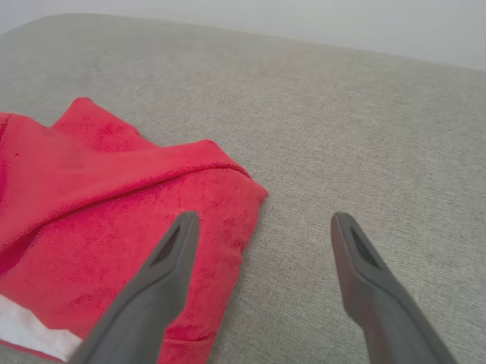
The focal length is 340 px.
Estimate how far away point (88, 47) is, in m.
0.45
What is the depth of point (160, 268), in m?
0.08
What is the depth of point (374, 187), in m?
0.23
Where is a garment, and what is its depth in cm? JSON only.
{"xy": [73, 196], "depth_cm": 17.8}
